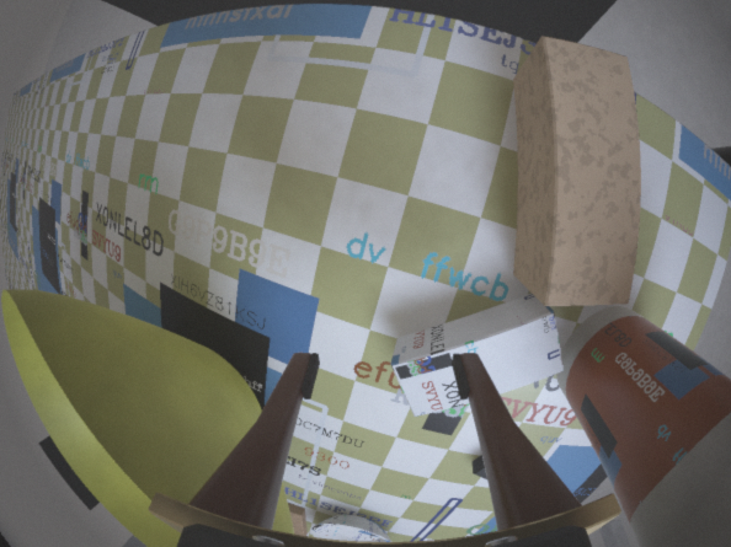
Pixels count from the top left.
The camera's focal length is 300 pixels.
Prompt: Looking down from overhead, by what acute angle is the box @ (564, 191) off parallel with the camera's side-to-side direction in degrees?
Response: 89

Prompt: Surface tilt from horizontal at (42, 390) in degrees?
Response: 74

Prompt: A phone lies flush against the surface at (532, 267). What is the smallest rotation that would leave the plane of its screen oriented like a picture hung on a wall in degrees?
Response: 0

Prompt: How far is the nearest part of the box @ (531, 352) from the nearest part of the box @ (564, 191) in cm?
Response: 0.8

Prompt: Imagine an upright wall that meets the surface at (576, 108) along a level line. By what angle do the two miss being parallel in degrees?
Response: 90

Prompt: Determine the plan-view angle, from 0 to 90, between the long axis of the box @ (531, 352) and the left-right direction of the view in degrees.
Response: 22

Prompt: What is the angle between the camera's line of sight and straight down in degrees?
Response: 19

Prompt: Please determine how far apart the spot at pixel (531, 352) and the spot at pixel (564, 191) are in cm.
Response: 6.8

